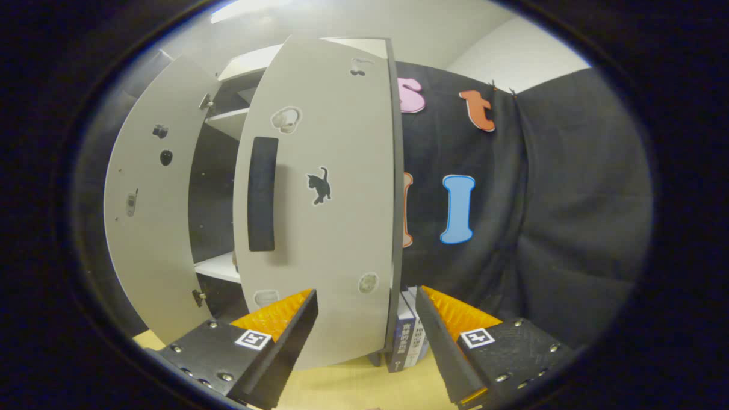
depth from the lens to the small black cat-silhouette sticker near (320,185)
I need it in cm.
28.0 cm
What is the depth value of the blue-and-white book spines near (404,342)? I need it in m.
0.319 m
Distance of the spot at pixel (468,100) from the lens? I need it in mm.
717 mm
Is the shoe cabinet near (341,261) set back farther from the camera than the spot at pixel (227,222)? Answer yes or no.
No
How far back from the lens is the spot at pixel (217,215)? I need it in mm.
484 mm
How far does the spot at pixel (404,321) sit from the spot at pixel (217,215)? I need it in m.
0.624 m
